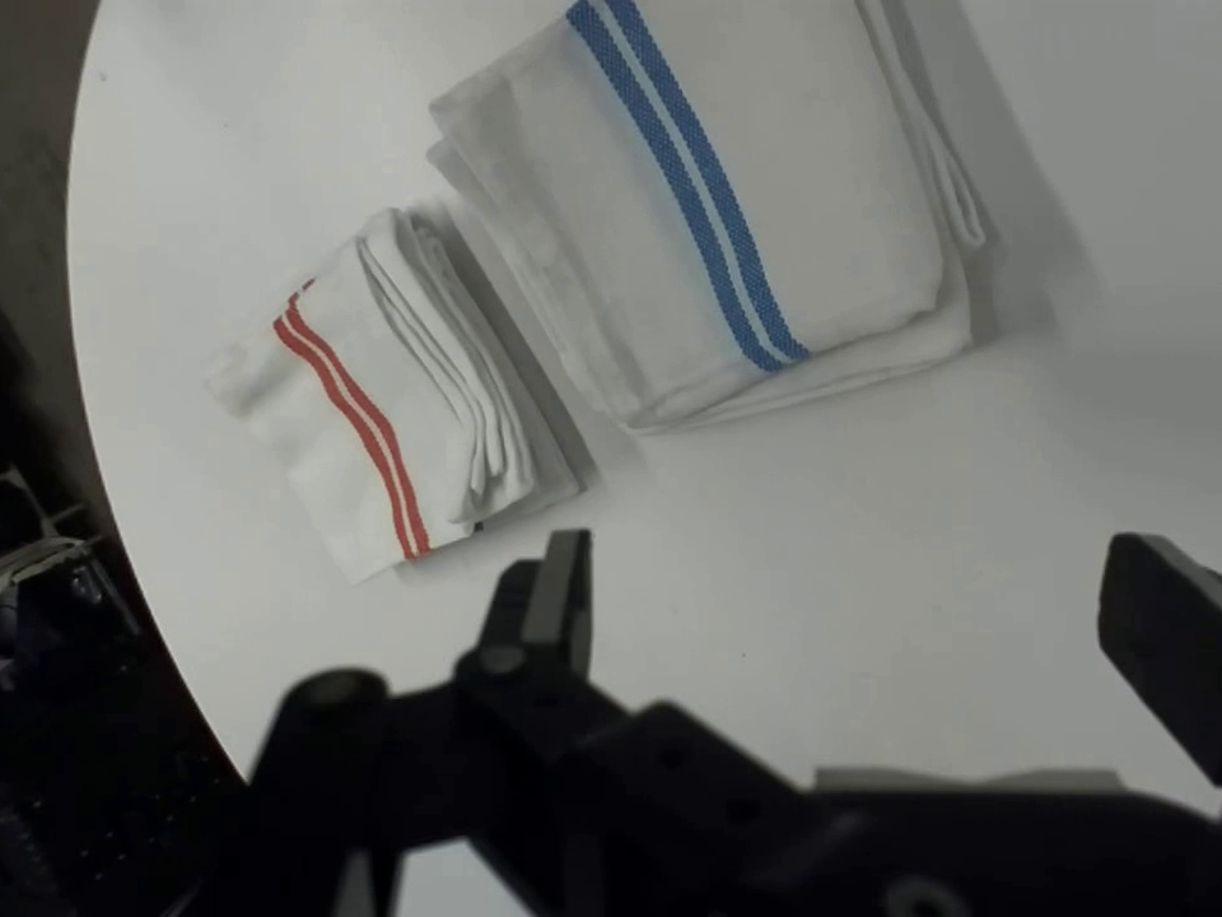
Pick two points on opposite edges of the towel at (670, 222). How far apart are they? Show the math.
True size ~ 16.6 cm
Opposite edges: (525, 291), (921, 104)
Size in the image = sqrt((921 - 525)**2 + (291 - 104)**2) = 438 px
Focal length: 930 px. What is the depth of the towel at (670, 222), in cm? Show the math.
Depth = focal length * true size / size in the image = 930 * 16.6 / 438 = 35.2 cm
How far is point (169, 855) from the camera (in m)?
1.560
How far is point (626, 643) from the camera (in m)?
0.496
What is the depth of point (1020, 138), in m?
0.314
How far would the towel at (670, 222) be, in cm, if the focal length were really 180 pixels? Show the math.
Depth = focal length * true size / size in the image = 180 * 16.6 / 438 = 6.8 cm
